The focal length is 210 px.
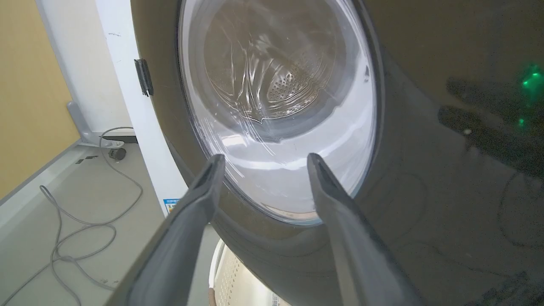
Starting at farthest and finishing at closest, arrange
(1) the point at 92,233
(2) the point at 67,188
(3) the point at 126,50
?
(2) the point at 67,188 → (1) the point at 92,233 → (3) the point at 126,50

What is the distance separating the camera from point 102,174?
0.858 m

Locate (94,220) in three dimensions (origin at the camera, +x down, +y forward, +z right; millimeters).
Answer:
(243, 667, -587)

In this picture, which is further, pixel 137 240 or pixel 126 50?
pixel 137 240

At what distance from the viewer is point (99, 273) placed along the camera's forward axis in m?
0.527

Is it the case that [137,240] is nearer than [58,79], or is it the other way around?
[137,240]

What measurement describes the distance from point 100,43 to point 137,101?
0.651 meters

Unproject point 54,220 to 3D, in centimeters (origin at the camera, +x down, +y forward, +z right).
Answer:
(24.6, 66.0, -73.3)

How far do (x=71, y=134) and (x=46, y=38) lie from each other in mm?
388

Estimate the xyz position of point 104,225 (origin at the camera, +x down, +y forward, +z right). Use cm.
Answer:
(25.2, 65.4, -54.0)

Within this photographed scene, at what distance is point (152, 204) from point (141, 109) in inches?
17.55

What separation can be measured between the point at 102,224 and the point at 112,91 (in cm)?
57.9

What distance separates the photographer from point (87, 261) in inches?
21.78

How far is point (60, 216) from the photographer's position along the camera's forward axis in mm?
674

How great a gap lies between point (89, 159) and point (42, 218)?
0.349 m

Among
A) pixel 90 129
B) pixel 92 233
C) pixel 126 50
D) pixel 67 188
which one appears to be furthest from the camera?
pixel 90 129

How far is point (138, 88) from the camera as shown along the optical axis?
0.394 meters

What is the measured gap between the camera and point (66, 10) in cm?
71.8

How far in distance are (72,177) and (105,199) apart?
0.257 metres

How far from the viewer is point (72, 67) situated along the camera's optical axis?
82.7 centimetres

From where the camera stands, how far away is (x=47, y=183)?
2.619ft

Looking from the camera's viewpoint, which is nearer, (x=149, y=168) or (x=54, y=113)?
(x=149, y=168)

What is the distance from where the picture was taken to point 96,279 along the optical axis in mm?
515
